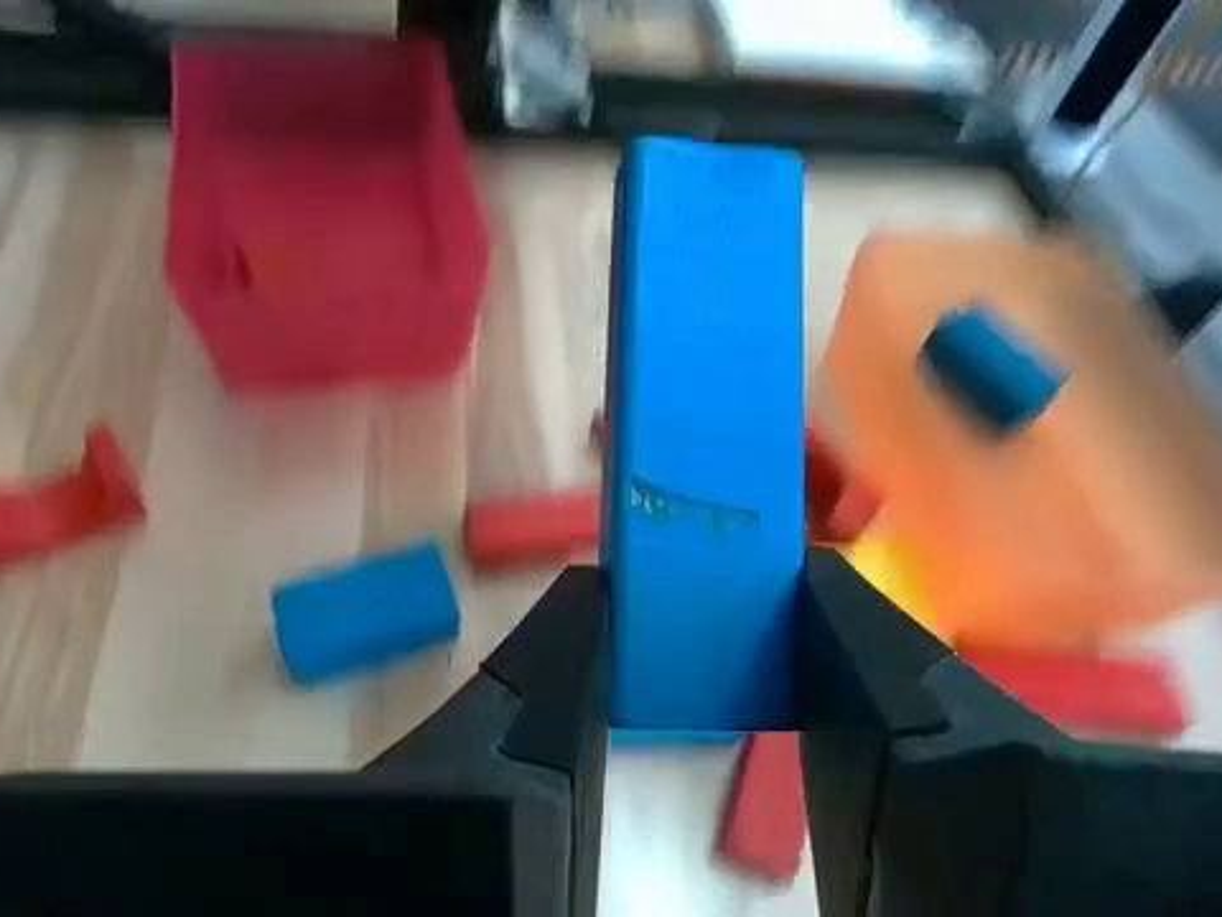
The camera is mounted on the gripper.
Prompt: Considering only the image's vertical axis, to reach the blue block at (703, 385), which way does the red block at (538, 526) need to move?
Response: Up.

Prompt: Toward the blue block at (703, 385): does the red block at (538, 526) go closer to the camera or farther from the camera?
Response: Closer.

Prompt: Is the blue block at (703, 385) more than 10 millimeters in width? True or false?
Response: True.

